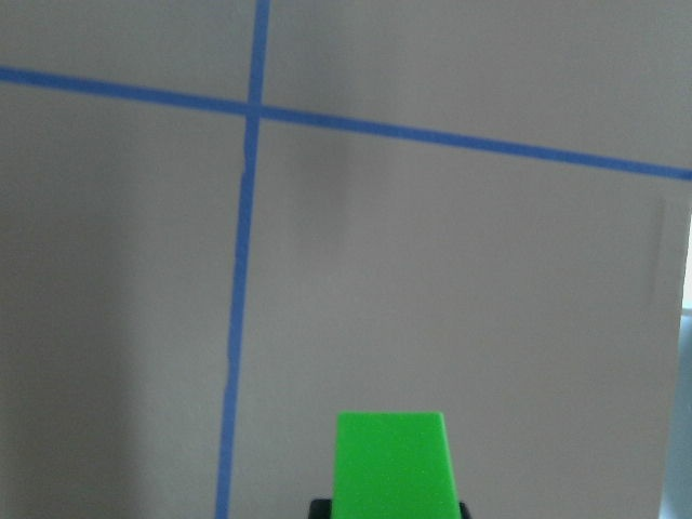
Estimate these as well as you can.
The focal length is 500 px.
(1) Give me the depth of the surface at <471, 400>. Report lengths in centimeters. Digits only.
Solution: 43
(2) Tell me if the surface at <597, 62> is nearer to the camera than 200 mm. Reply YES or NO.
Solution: NO
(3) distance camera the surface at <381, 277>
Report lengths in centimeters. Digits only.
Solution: 40
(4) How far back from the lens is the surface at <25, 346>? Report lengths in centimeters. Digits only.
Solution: 35
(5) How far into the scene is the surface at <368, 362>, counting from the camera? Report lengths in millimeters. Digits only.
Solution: 405
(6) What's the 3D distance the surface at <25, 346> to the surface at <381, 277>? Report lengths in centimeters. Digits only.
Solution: 26
